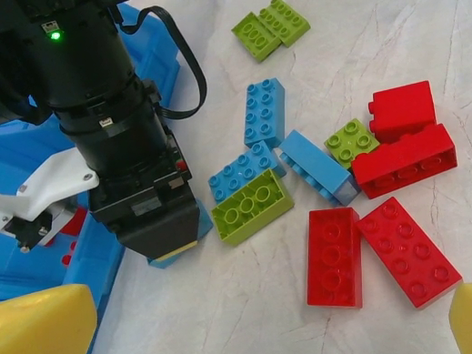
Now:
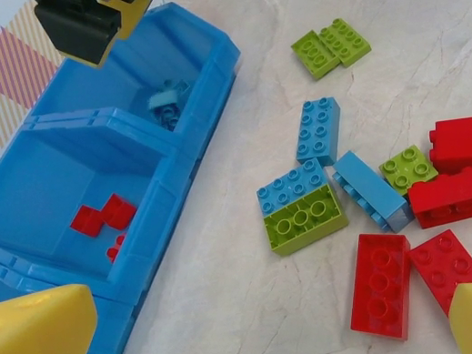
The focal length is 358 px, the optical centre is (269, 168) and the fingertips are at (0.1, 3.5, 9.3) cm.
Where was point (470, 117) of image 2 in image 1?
[404, 86]
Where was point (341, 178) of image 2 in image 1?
[288, 158]
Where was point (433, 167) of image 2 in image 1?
[374, 138]
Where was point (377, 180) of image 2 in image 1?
[323, 156]
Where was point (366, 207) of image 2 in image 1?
[314, 183]
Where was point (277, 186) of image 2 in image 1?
[228, 172]
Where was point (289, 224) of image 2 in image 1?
[237, 213]
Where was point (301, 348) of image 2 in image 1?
[264, 329]
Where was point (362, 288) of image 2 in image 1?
[316, 263]
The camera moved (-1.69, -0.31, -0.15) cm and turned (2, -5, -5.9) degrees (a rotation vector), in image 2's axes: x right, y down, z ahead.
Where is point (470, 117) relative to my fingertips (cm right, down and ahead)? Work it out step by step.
In image 1: (404, 86)
Lens distortion: small
Corrected for the turn = (404, 86) rotated by (-2, 5, 5.9) degrees = (447, 112)
Parallax in x = 447 - 470 = -23 px
Pixels from centre = 447 - 269 = 178 px
Depth = (focal length * move right - pixels from centre * move ahead) / parallax = (358 * (-1.69) - 178 * (-0.15)) / (-23) = (-605.02 - (-26.7)) / (-23) = -578.32 / (-23) = 25.1 cm
Right of the camera = (x - centre x) * depth / focal length = (470 - 269) * 25.1 / 358 = 14.1 cm
Down from the camera = (y - centre y) * depth / focal length = (117 - 168) * 25.1 / 358 = -3.6 cm
Offset = (right, down, depth) - fingertips = (14.1, -3.6, 25.1) - (0.1, 3.5, 9.3) = (14.0, -7.1, 15.8) cm
Between the fingers? no
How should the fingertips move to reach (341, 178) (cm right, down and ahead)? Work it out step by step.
In image 1: (288, 158)
Lens distortion: small
Corrected for the turn = (288, 158) rotated by (-2, 5, 5.9) degrees = (320, 174)
Parallax in x = 320 - 341 = -21 px
Pixels from centre = 320 - 269 = 51 px
Depth = (focal length * move right - pixels from centre * move ahead) / parallax = (358 * (-1.69) - 51 * (-0.15)) / (-21) = (-605.02 - (-7.65)) / (-21) = -597.37 / (-21) = 28.4 cm
Right of the camera = (x - centre x) * depth / focal length = (341 - 269) * 28.4 / 358 = 5.7 cm
Down from the camera = (y - centre y) * depth / focal length = (178 - 168) * 28.4 / 358 = 0.8 cm
Offset = (right, down, depth) - fingertips = (5.7, 0.8, 28.4) - (0.1, 3.5, 9.3) = (5.6, -2.7, 19.1) cm
Between the fingers? no
